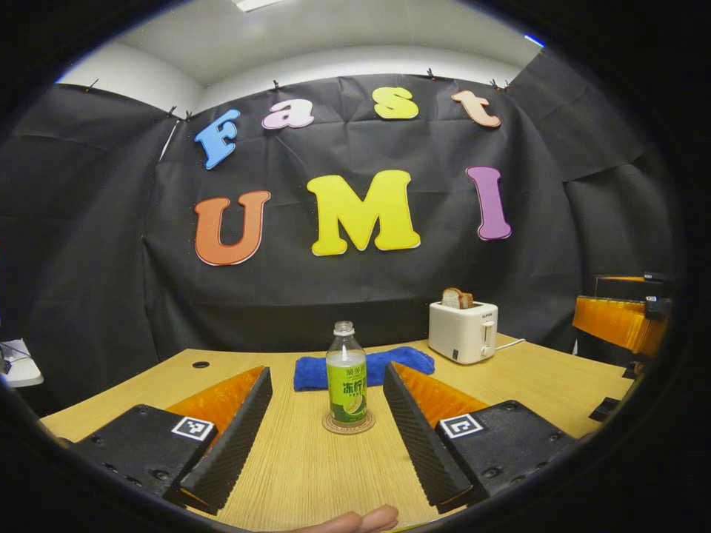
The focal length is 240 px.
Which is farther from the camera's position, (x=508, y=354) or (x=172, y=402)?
(x=508, y=354)

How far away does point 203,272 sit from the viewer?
647mm

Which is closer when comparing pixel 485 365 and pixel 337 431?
pixel 337 431

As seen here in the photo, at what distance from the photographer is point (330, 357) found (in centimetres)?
30.3

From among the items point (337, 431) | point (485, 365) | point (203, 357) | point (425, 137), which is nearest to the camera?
point (337, 431)

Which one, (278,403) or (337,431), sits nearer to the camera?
(337,431)

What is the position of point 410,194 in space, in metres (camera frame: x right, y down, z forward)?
(0.178, -0.256, 0.701)

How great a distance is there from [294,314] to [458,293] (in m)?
0.457

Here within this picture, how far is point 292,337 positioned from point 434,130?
3.170ft

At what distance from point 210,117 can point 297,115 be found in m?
0.459

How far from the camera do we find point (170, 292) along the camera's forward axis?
63.9 centimetres

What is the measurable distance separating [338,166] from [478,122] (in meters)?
0.657

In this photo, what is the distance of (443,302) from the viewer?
0.632m

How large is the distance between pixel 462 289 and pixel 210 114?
1353 mm

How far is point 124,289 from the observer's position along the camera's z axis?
50.6 centimetres

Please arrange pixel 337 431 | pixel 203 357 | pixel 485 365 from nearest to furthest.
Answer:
pixel 337 431
pixel 485 365
pixel 203 357

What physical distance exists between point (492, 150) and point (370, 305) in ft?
2.665

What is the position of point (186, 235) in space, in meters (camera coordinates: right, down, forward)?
(-0.579, -0.130, 0.660)

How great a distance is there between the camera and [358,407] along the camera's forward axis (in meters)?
0.291

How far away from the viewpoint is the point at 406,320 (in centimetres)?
67.9

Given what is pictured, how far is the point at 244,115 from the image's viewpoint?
740 millimetres

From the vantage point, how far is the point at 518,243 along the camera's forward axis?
0.669 meters

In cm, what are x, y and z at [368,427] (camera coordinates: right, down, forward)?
(2.9, 27.0, 27.5)
